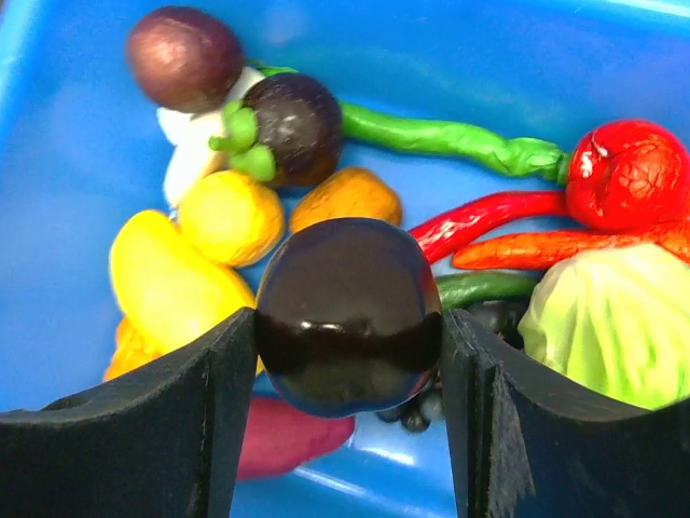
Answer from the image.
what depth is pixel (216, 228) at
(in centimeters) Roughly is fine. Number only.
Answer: 26
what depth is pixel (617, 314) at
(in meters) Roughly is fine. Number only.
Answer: 0.19
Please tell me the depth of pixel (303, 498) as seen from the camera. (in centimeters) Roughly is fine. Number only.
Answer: 28
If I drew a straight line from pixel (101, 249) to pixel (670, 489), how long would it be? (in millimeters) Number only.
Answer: 303
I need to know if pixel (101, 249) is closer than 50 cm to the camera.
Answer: Yes.
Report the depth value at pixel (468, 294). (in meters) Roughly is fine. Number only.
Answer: 0.26
